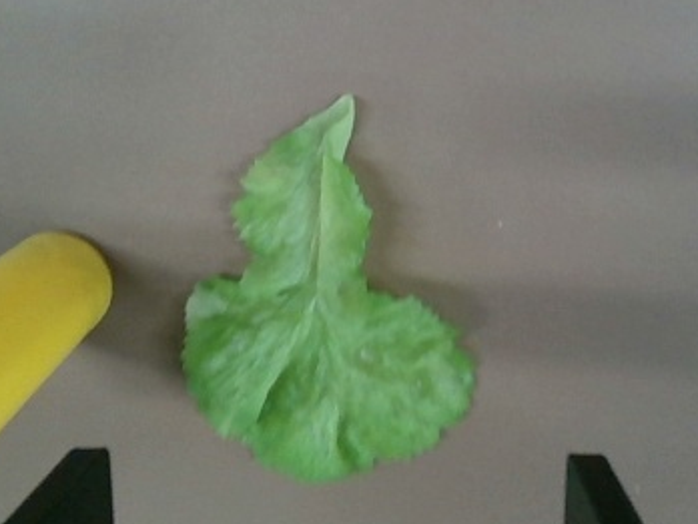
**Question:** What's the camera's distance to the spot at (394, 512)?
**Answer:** It's 376 mm away.

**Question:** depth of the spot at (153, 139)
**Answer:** Close to 324 mm.

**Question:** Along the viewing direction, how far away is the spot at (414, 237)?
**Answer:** Roughly 329 mm from the viewpoint.

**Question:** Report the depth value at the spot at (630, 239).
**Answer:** 319 mm from the camera.

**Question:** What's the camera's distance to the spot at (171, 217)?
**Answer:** Depth: 336 mm.

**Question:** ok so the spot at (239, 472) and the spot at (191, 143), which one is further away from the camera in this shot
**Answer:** Probably the spot at (239, 472).

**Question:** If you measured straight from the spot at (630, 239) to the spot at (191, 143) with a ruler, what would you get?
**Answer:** approx 187 mm

